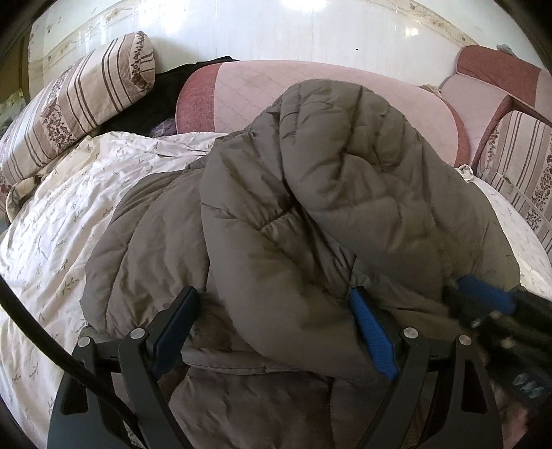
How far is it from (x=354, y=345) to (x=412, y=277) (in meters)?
0.042

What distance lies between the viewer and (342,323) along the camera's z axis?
0.080 m

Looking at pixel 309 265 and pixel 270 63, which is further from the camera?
pixel 270 63

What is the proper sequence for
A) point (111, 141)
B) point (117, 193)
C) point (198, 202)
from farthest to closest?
point (111, 141) > point (117, 193) > point (198, 202)

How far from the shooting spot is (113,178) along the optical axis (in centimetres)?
29.4

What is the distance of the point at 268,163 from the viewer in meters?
0.114

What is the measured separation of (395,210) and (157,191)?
0.194m

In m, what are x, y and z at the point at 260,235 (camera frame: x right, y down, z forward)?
(-0.007, 0.002, 0.097)

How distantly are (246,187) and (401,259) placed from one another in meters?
0.085

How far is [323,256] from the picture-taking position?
10.5 centimetres

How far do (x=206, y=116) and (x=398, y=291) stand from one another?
1.390 ft

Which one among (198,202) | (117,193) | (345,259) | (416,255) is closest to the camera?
(416,255)

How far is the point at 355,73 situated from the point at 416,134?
36.8cm

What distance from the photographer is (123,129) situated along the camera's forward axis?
37.1 cm

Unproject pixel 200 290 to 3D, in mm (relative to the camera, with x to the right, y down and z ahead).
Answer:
(-39, 31, 104)

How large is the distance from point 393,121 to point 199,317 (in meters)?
0.186

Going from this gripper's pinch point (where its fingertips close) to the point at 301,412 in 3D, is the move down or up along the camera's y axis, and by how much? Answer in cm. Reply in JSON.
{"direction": "down", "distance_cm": 6.6}

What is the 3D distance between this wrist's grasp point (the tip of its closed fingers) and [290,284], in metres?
0.049

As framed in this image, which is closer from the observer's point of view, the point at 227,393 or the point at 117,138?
the point at 227,393

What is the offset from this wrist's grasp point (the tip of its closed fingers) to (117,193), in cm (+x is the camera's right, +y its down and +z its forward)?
(-25.6, -9.7, 14.3)

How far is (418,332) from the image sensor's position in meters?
0.060

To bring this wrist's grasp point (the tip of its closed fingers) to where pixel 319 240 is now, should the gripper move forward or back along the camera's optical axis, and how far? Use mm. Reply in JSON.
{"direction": "back", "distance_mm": 24}

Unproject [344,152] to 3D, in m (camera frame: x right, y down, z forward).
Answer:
(0.037, -0.042, 0.103)

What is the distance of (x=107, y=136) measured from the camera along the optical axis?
34.2 cm

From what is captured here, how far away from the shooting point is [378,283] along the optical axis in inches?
3.77

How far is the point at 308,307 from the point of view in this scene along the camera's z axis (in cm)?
7.9

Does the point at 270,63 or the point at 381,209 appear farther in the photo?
the point at 270,63
